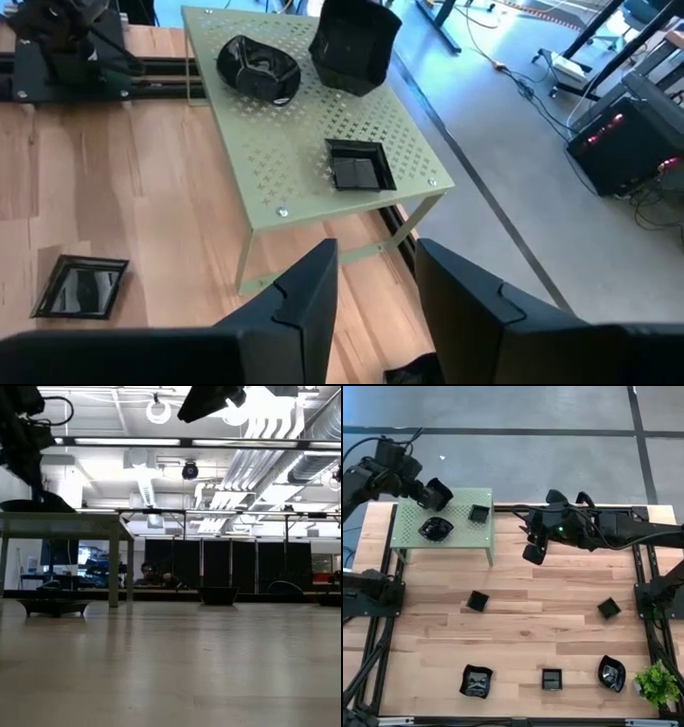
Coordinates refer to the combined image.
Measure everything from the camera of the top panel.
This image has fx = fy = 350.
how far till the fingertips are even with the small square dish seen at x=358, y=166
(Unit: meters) The small square dish seen at x=358, y=166 is 0.234m ahead.
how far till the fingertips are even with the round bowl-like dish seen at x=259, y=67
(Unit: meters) The round bowl-like dish seen at x=259, y=67 is 0.288m ahead.
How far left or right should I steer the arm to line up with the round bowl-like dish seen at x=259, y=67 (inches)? Something like 4.1in to the left.
